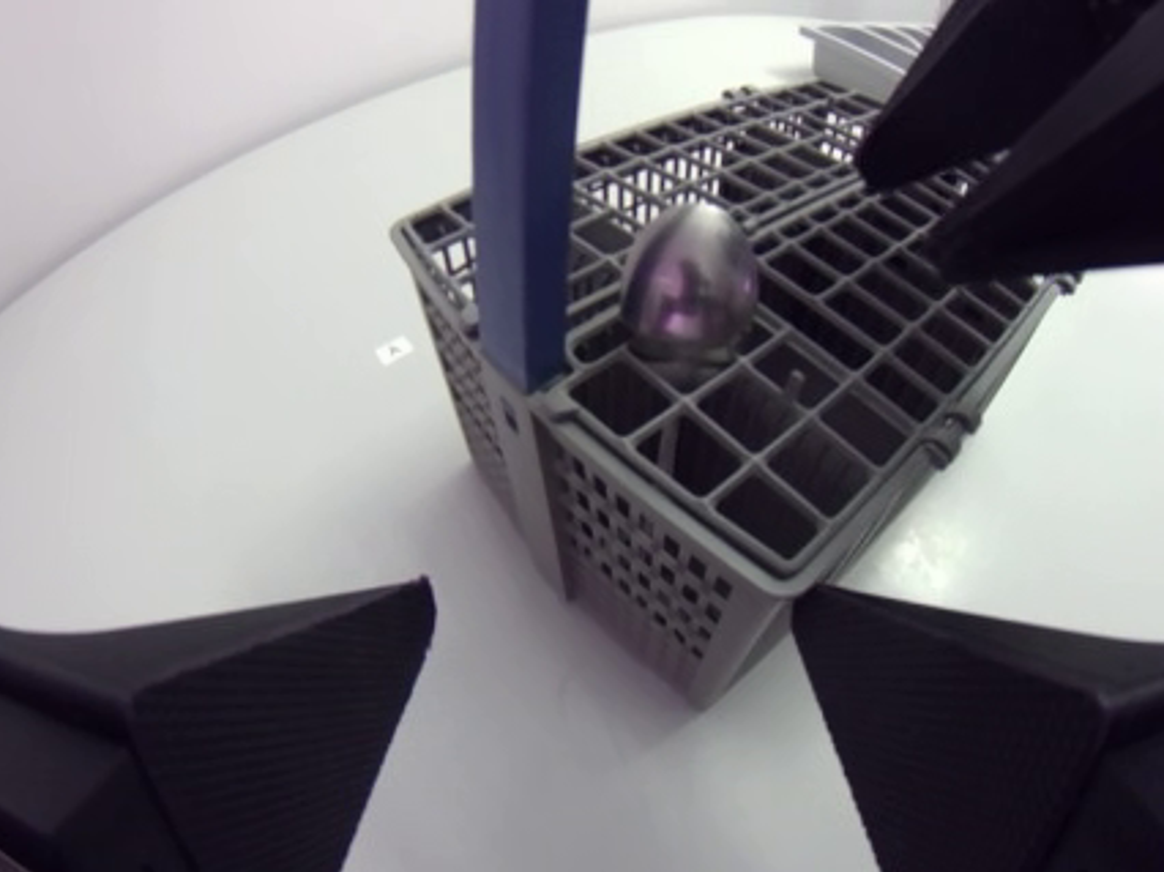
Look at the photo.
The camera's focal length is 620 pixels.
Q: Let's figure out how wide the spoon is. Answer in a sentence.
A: The true width of the spoon is 2.7 centimetres.
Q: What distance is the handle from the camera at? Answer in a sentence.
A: The handle is at a depth of 8.9 centimetres.
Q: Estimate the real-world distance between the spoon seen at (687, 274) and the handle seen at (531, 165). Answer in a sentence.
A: As the crow flies, the spoon to the handle is 3.9 centimetres.
